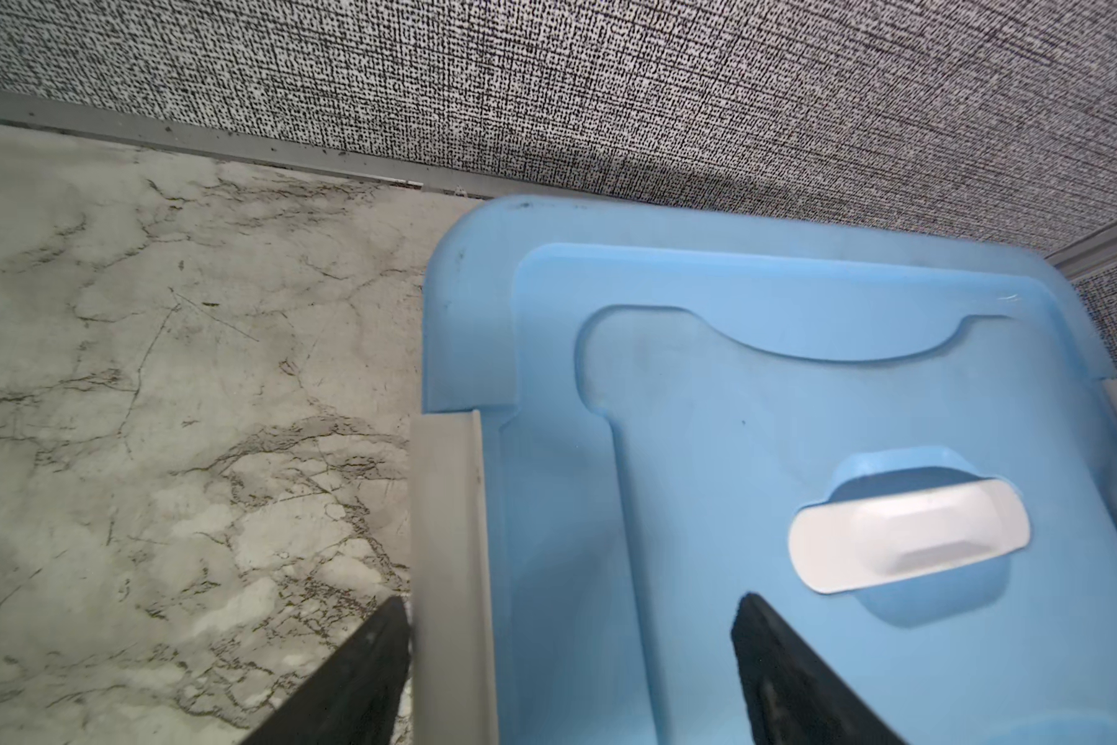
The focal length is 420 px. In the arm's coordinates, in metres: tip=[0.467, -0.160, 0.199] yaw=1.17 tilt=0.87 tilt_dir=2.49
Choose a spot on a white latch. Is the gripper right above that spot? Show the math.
White latch: pixel (898, 536)
Where the gripper would land: (551, 615)
Offset right in the picture: about 0.119 m
Offset up in the picture: about 0.018 m
Picture right, in the arm's axes = (cos(yaw), sin(yaw)) = (cos(1.17), sin(1.17)) = (0.390, 0.921)
Picture up, in the arm's axes = (-sin(yaw), cos(yaw)) = (-0.921, 0.390)
Move = offset right * picture right + offset up * picture up = 0.119 * (0.390, 0.921) + 0.018 * (-0.921, 0.390) = (0.030, 0.117) m
Target = tip + move = (0.467, -0.160) + (0.030, 0.117) = (0.497, -0.043) m
Distance to move = sqrt(0.030^2 + 0.117^2) = 0.121 m
Lined up (within 0.02 m)? 0.121 >= 0.02, so no
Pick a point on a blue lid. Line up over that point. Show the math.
Blue lid: pixel (708, 370)
Where the gripper would land: (551, 615)
Offset right in the picture: about 0.054 m
Offset up in the picture: about 0.068 m
Picture right, in the arm's axes = (cos(yaw), sin(yaw)) = (cos(1.17), sin(1.17)) = (0.390, 0.921)
Picture up, in the arm's axes = (-sin(yaw), cos(yaw)) = (-0.921, 0.390)
Move = offset right * picture right + offset up * picture up = 0.054 * (0.390, 0.921) + 0.068 * (-0.921, 0.390) = (-0.042, 0.076) m
Target = tip + move = (0.467, -0.160) + (-0.042, 0.076) = (0.425, -0.084) m
Distance to move = sqrt((-0.042)^2 + 0.076^2) = 0.087 m
Lined up to begin with (within 0.02 m)? 0.087 >= 0.02, so no
